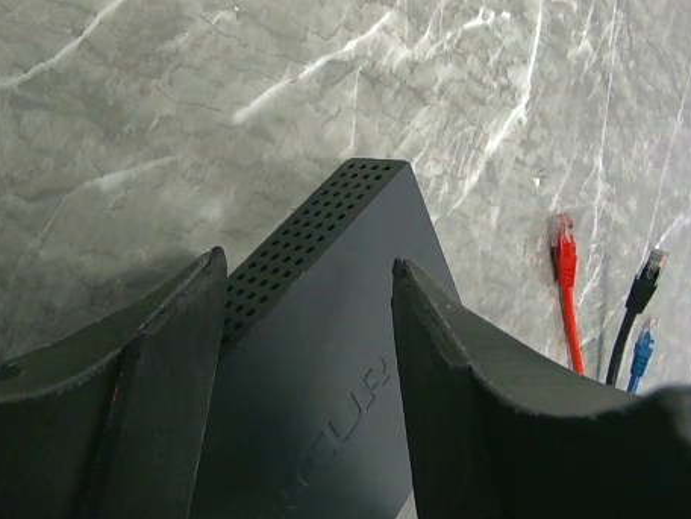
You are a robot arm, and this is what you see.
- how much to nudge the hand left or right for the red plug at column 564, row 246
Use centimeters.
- Right 13.3 cm.
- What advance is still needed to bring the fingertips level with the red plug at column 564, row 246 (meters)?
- 0.107 m.
